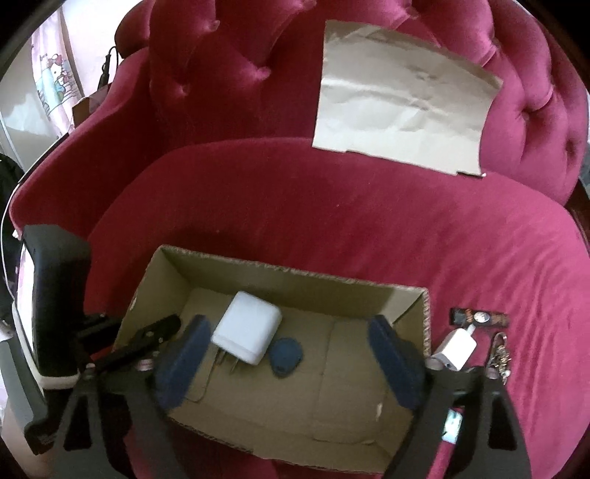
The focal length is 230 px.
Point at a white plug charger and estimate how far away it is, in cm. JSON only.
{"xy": [247, 336], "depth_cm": 16.4}
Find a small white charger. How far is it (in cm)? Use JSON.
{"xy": [455, 348], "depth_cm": 13.8}
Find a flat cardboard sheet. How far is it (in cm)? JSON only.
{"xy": [402, 110], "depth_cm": 28.4}
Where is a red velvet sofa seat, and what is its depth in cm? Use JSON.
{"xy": [332, 206], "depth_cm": 26.3}
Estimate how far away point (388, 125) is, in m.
0.30
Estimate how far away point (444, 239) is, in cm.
21.9
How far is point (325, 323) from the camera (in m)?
0.19
